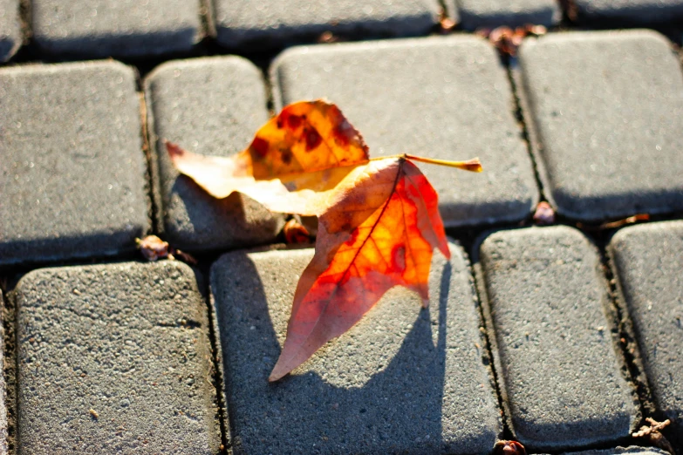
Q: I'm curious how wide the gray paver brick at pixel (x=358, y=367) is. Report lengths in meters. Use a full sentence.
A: Side to side, the width of the gray paver brick at pixel (x=358, y=367) is about 0.118 m.
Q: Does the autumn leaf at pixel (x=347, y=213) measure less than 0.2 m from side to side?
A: yes
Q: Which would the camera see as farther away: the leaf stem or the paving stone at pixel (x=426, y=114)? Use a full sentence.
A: Of the leaf stem and the paving stone at pixel (x=426, y=114), the one with the larger depth is the paving stone.
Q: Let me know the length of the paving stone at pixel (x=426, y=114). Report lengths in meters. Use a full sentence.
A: The longest visible dimension of the paving stone at pixel (x=426, y=114) is 0.139 m.
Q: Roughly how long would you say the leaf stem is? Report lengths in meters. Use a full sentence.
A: End to end, the leaf stem spans about 0.047 m.
